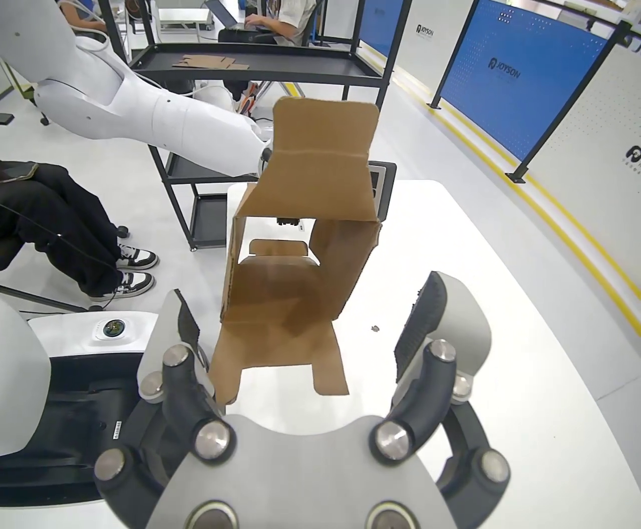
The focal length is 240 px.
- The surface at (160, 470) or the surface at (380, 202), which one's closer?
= surface at (160, 470)
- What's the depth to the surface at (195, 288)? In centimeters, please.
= 97.7
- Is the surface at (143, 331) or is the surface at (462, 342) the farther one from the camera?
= surface at (143, 331)
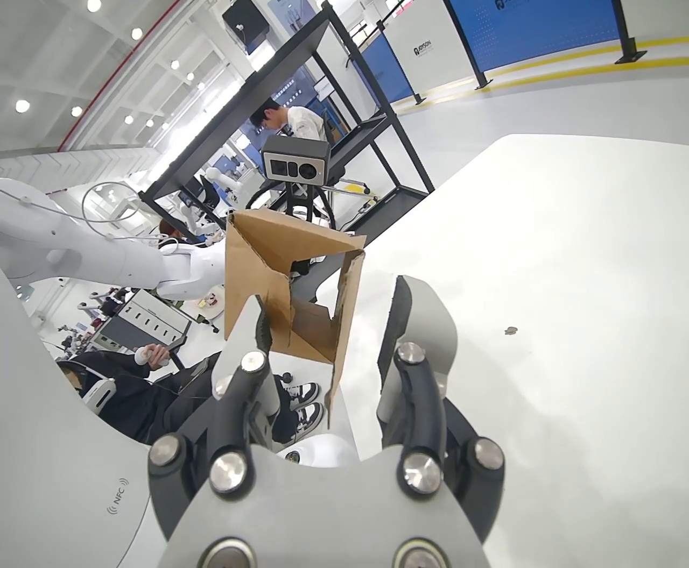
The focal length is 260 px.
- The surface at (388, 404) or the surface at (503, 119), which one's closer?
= surface at (388, 404)
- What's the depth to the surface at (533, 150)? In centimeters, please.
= 48.1
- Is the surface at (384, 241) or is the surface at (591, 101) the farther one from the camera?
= surface at (591, 101)
